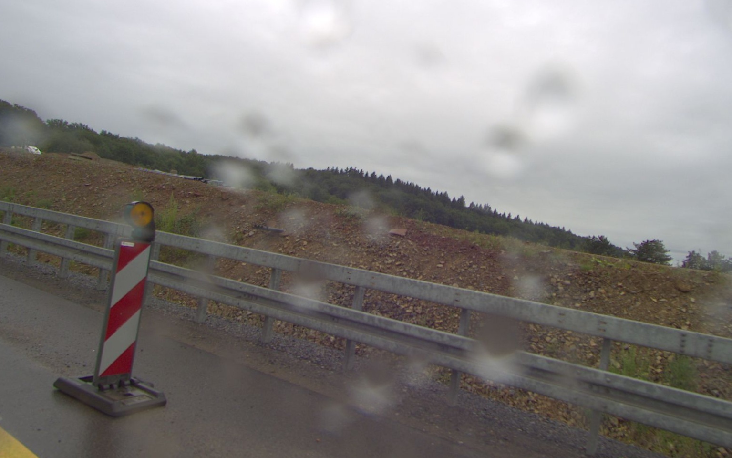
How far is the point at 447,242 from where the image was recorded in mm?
13348

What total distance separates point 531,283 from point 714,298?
12.0ft

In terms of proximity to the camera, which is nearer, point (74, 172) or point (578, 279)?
point (578, 279)

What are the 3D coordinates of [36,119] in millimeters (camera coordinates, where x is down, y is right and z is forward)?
(-2836, -8834, 13454)

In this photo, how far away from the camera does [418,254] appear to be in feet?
41.7

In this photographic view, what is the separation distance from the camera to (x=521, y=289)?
1086 cm

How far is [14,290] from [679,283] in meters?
12.1

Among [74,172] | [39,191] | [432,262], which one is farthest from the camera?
[74,172]

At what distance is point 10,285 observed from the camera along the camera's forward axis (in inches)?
302

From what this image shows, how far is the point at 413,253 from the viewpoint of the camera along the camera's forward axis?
12.8 m

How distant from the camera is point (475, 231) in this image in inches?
537

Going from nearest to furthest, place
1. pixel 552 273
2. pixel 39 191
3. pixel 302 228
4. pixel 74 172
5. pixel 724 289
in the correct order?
pixel 724 289, pixel 552 273, pixel 302 228, pixel 39 191, pixel 74 172

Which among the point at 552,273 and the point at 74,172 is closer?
the point at 552,273

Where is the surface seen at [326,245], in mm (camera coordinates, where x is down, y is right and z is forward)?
(494, -1137, 14140)

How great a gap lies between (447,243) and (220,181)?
1420 centimetres

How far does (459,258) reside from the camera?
1234cm

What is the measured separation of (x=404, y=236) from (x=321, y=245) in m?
2.50

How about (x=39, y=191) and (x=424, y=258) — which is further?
(x=39, y=191)

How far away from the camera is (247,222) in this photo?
17.0m

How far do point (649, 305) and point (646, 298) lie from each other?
0.75 feet

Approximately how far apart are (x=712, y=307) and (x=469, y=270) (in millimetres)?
5210

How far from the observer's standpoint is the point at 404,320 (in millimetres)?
10731

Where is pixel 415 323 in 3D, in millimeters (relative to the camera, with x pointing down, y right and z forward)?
(2063, 1139, 10582)
